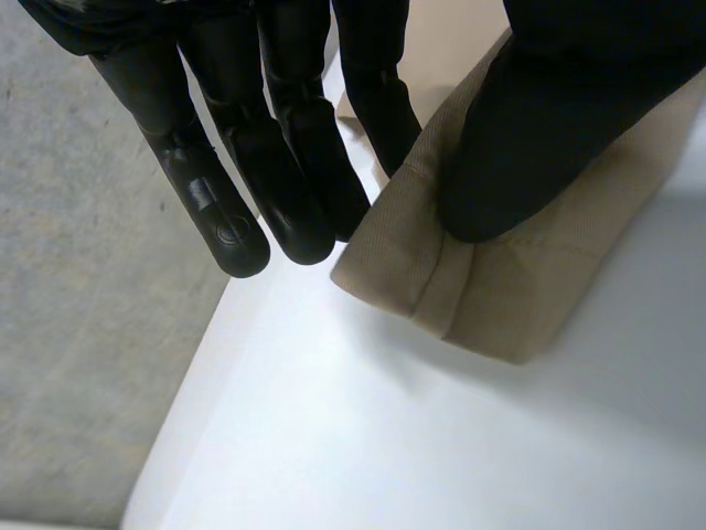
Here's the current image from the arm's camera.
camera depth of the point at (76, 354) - 46 cm.
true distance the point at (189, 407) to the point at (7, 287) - 21 cm.
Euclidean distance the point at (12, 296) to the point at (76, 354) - 8 cm.
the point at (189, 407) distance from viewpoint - 43 cm.
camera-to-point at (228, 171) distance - 50 cm.
